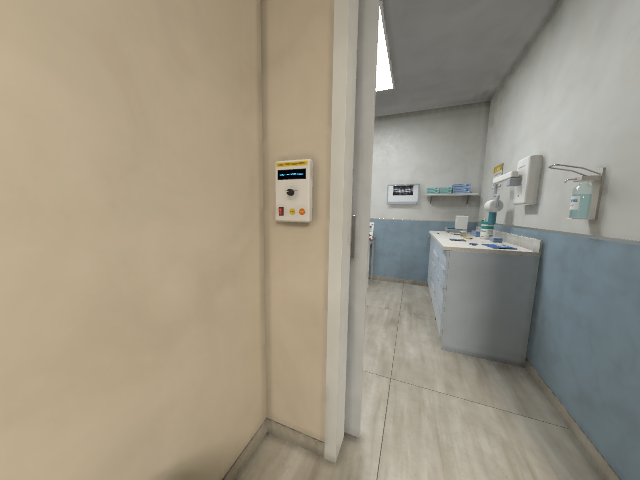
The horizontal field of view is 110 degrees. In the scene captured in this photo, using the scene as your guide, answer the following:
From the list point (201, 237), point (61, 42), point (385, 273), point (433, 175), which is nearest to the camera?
point (61, 42)

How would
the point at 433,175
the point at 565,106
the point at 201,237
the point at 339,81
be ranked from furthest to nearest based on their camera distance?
the point at 433,175
the point at 565,106
the point at 339,81
the point at 201,237

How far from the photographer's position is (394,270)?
12.430 feet

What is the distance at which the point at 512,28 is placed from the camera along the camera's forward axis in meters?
1.869

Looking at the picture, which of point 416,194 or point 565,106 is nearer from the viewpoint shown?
point 565,106

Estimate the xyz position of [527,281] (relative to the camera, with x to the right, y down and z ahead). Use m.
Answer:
(1.535, 0.307, 1.666)

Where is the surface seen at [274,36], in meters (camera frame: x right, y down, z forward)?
(-0.191, -0.855, 0.946)

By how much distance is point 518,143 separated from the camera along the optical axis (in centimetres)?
212.4

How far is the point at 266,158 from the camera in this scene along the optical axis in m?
1.026

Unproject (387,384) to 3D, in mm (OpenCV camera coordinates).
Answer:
(462, 989, 1542)

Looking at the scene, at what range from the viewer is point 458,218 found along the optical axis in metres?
3.093

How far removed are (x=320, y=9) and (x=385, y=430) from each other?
1.975m

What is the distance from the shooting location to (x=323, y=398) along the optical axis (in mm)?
1051

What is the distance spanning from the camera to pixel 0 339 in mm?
395

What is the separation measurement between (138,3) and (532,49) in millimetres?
2923

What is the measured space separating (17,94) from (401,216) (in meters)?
3.751

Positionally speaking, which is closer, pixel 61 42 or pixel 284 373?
pixel 61 42

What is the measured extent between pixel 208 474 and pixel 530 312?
218.4cm

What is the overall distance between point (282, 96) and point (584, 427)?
2183mm

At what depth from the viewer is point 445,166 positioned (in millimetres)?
3345

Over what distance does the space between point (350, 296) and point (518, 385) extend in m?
1.493

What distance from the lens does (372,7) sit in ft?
3.017

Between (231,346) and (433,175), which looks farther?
(433,175)
